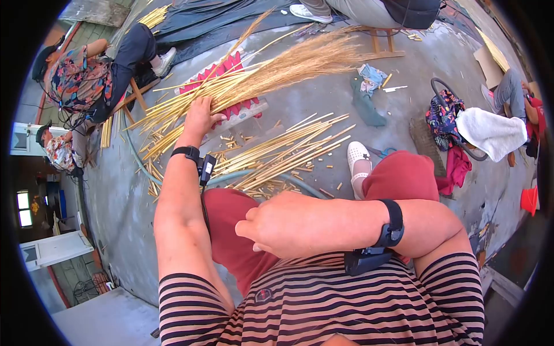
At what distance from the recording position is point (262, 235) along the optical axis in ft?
0.594

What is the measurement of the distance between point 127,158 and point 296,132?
3.899 ft

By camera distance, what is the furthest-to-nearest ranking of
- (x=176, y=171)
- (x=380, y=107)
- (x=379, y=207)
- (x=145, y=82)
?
(x=145, y=82)
(x=380, y=107)
(x=176, y=171)
(x=379, y=207)

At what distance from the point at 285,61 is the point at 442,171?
67.5 cm

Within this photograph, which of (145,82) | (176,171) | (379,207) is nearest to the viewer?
(379,207)

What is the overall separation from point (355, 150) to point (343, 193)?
0.600 ft

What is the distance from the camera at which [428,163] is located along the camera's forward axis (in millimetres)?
233

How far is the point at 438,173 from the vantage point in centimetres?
50.1

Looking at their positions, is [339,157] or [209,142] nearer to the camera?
[339,157]

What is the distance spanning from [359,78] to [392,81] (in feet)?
0.622

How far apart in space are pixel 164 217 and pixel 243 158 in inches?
20.97

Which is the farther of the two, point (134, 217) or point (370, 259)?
point (134, 217)

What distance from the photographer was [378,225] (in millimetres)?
165

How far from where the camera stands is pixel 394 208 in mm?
179

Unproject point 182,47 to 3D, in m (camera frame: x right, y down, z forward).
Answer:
(-0.689, -0.874, 0.863)

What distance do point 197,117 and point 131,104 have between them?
3.779 ft

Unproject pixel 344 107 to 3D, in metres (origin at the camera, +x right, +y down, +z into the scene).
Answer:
(0.269, -0.280, 0.692)

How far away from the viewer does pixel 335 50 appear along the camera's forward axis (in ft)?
1.162

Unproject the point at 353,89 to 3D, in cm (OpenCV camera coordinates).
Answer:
(31.5, -36.4, 67.1)

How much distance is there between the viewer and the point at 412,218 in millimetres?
168

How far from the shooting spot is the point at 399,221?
0.549 ft

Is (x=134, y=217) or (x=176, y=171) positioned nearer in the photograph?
(x=176, y=171)

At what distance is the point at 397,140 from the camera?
65.8 cm
